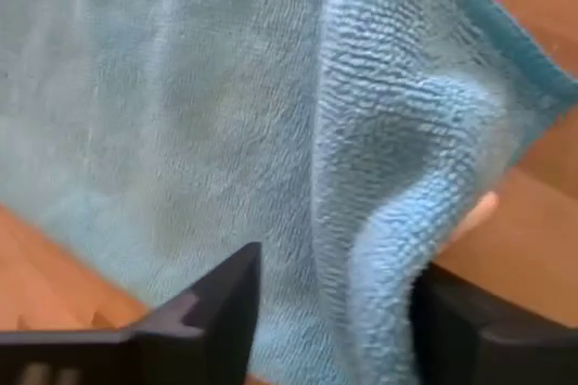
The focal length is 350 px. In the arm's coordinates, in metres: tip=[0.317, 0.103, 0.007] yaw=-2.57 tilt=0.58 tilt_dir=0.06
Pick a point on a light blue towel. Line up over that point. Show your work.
Light blue towel: at (148, 118)
Where the gripper would land: (320, 256)
Gap right in the image ≈ -0.092 m
Gap up in the image ≈ 0.049 m
Image right, in the arm's axes = (cos(yaw), sin(yaw)) = (cos(-2.57), sin(-2.57)) = (-0.841, -0.541)
Image up, in the arm's axes = (-sin(yaw), cos(yaw)) = (0.541, -0.841)
Move = gap right × image right + gap up × image up = -0.092 × (-0.841, -0.541) + 0.049 × (0.541, -0.841) = (0.104, 0.009) m
New position = tip + move = (0.317, 0.103) + (0.104, 0.009) = (0.421, 0.112) m
Distance to move = √(0.104² + 0.009²) = 0.104 m
Already lined up (within 0.02 m)? 0.104 ≥ 0.02, so no
